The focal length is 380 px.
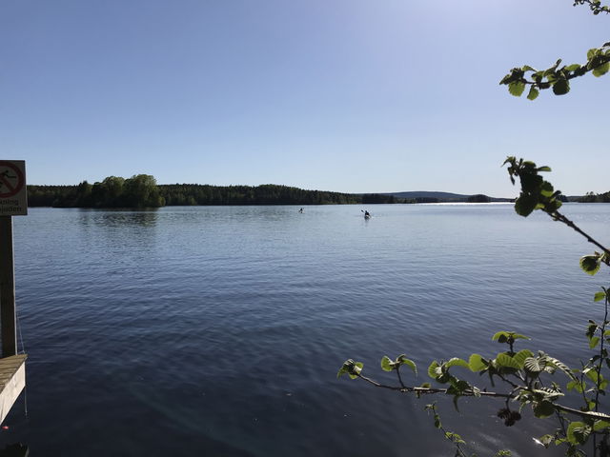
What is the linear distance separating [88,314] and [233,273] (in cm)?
965

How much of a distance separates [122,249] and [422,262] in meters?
25.8

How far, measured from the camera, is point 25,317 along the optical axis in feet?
47.9

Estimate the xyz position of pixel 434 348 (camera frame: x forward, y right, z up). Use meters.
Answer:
(11.39, 3.86, -3.61)

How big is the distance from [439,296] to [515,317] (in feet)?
12.0

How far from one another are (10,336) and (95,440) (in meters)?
2.85

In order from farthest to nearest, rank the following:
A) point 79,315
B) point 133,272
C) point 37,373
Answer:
point 133,272
point 79,315
point 37,373

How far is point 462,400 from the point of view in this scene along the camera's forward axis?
8.64 meters

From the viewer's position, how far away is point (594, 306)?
1659cm

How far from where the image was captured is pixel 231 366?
10242mm

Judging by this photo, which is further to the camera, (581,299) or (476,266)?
(476,266)

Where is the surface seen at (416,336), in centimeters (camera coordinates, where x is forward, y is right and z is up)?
(1250, 365, -355)

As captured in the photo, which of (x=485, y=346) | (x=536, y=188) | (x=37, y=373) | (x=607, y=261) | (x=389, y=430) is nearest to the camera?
(x=536, y=188)

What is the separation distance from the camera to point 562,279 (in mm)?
22609

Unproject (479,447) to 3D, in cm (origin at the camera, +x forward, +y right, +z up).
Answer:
(695, 320, -400)

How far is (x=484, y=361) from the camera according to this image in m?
2.33

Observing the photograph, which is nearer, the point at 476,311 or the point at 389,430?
the point at 389,430

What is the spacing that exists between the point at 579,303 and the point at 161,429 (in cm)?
1813

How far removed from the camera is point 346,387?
9.25 meters

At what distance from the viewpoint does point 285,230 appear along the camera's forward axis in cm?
5669

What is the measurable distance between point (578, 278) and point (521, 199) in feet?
85.6

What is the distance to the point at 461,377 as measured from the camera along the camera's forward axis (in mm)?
9695

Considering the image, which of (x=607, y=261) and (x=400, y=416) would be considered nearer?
(x=607, y=261)
